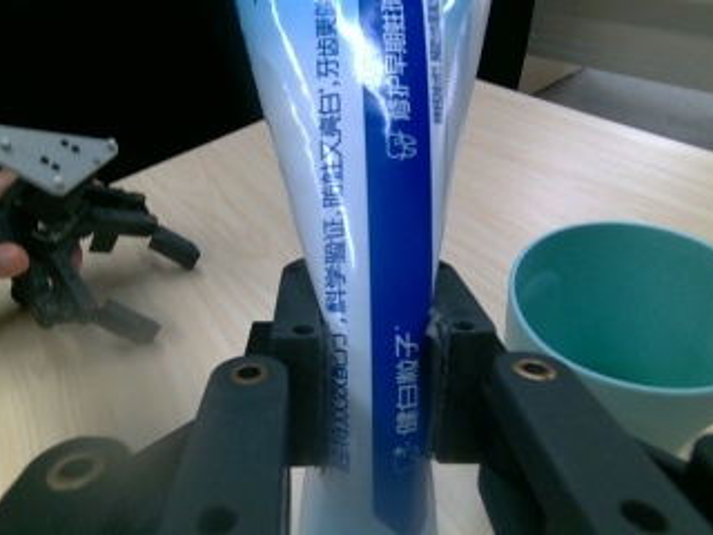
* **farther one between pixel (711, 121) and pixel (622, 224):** Pixel (711, 121)
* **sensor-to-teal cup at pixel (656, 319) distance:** 225mm
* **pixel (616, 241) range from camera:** 219mm
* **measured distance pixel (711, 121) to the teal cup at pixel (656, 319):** 1685mm
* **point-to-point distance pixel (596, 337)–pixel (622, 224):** 62mm
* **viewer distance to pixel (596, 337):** 245mm
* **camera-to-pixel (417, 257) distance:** 82mm
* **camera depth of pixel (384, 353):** 84mm
